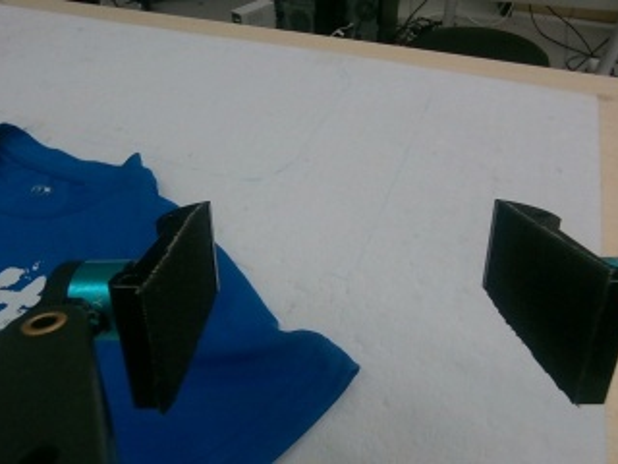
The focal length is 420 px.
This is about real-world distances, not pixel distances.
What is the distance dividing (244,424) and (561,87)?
14.74 inches

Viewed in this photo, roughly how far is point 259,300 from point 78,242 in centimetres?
12.1

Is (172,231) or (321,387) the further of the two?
(321,387)

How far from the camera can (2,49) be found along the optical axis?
461 millimetres

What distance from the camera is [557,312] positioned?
0.268 ft

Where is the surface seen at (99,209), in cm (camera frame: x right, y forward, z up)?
(-13.2, 26.3, 1.4)

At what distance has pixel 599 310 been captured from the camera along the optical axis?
0.07 meters

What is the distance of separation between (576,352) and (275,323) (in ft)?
0.49

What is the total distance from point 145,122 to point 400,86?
21.7cm

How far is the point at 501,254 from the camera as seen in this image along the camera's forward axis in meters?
0.10

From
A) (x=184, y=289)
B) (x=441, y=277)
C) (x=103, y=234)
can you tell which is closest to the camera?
(x=184, y=289)

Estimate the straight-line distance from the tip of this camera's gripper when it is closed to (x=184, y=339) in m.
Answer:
0.05

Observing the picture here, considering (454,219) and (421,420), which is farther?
(454,219)

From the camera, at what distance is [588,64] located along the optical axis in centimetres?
164.7

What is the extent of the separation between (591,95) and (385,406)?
317 mm

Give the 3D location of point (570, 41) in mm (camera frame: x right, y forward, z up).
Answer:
(1150, 1831, 837)

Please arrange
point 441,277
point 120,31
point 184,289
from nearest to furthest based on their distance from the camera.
point 184,289
point 441,277
point 120,31

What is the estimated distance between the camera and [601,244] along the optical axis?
238 millimetres

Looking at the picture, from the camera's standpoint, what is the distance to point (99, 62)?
42.6 centimetres

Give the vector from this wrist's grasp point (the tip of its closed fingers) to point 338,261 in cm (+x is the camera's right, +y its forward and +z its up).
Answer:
(0.8, 12.3, -1.0)

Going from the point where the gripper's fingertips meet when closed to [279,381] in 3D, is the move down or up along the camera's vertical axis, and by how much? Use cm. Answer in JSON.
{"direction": "down", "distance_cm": 6.0}

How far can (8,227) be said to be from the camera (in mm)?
262

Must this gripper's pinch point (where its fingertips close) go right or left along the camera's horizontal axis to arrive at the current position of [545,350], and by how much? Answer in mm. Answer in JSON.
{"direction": "right", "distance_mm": 40}

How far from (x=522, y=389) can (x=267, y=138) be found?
232 millimetres

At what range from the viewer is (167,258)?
0.257ft

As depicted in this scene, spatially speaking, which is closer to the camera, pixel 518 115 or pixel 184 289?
pixel 184 289

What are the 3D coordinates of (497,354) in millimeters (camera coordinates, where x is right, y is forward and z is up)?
(87, 194, -57)
